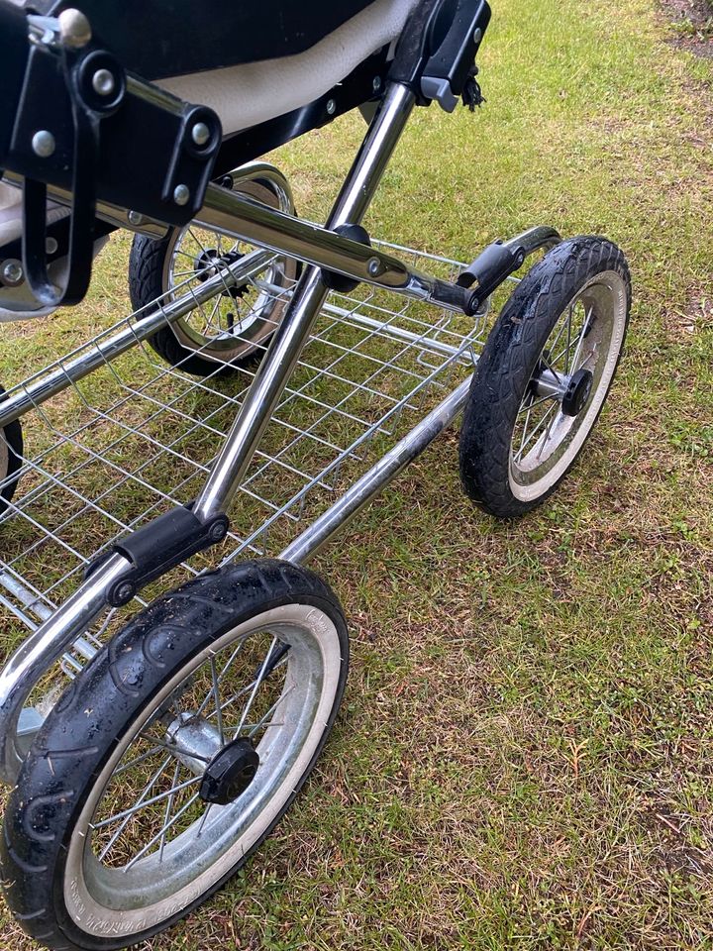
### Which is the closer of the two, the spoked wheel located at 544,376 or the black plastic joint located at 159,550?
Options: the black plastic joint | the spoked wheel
the black plastic joint

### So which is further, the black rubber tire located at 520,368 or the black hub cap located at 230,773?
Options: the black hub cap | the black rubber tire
the black rubber tire

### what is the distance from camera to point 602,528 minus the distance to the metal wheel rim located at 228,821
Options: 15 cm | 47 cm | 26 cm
26 cm

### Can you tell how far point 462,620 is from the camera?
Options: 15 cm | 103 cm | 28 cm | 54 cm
103 cm

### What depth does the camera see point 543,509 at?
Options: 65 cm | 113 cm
113 cm

